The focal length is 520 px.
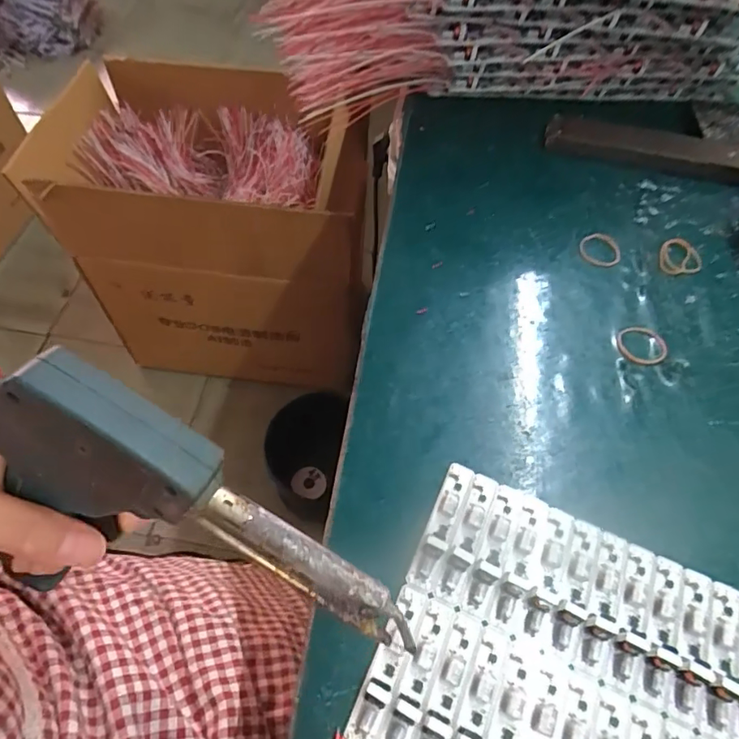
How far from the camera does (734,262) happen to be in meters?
0.406

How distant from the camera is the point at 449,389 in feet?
1.106

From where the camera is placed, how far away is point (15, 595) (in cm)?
33.1

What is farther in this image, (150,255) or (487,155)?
(150,255)

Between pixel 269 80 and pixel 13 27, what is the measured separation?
1.708 m

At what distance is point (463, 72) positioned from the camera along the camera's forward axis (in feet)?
1.555

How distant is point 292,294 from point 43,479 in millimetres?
676

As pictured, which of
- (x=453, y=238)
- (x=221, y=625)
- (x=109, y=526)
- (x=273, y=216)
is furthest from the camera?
(x=273, y=216)

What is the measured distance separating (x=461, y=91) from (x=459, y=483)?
1.250 ft

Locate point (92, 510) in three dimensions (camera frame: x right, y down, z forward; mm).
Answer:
(-114, 58, 206)

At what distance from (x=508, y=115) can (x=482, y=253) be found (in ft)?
0.625

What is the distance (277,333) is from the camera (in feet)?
3.131

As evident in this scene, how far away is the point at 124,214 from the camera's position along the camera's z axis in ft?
2.398

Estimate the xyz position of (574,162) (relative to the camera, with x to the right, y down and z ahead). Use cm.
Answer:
(17.6, -17.8, 45.4)

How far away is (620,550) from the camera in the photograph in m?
0.291

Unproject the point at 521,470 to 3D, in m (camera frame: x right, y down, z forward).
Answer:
(0.090, 0.060, 0.312)

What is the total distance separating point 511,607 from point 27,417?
241mm

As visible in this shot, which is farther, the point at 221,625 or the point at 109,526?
the point at 221,625

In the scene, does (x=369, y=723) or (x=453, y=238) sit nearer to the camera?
(x=369, y=723)

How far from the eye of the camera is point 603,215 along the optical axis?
16.85 inches

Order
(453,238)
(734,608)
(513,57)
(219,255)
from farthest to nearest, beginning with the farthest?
1. (219,255)
2. (513,57)
3. (453,238)
4. (734,608)

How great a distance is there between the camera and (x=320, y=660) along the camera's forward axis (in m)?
0.259

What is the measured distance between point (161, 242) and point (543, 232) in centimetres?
58.4
